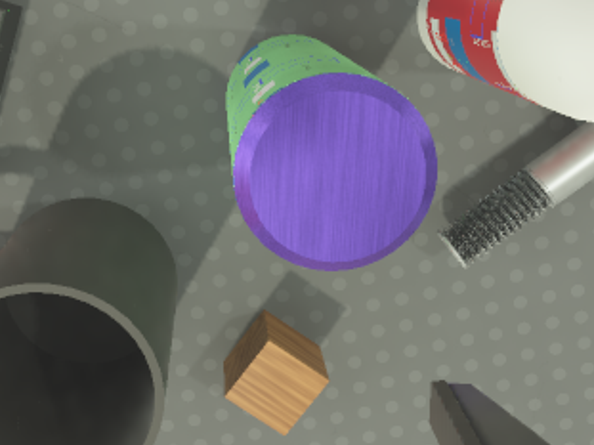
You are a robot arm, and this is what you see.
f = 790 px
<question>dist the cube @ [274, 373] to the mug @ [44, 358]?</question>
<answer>~10.1 centimetres.</answer>
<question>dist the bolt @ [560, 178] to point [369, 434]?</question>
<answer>~14.7 centimetres.</answer>
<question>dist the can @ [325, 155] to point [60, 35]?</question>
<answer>~16.4 centimetres.</answer>
